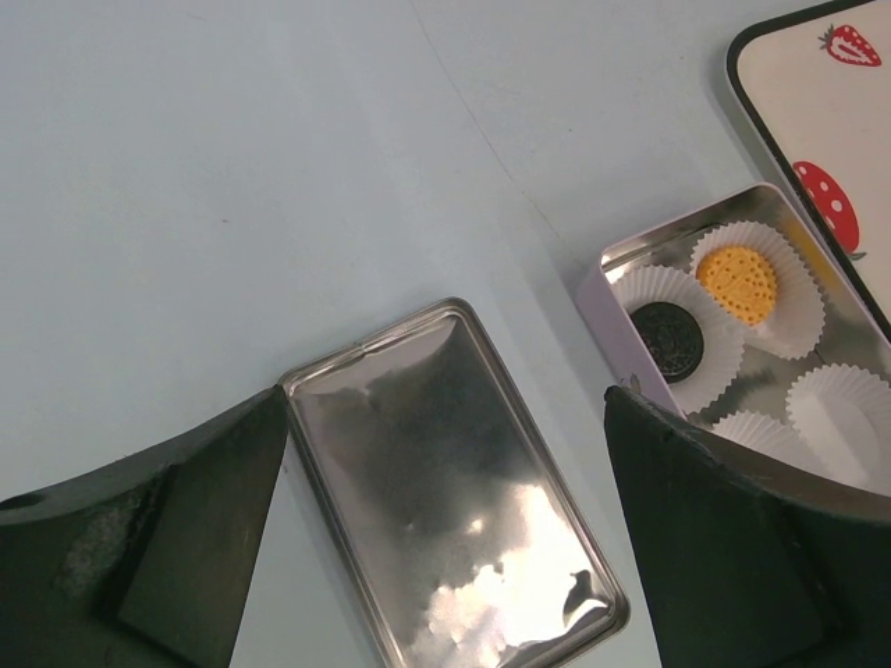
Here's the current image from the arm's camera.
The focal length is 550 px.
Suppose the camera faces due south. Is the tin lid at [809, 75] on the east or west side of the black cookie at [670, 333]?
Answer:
west
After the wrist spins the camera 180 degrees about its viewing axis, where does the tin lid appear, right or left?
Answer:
left
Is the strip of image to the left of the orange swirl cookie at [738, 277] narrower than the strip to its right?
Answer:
no
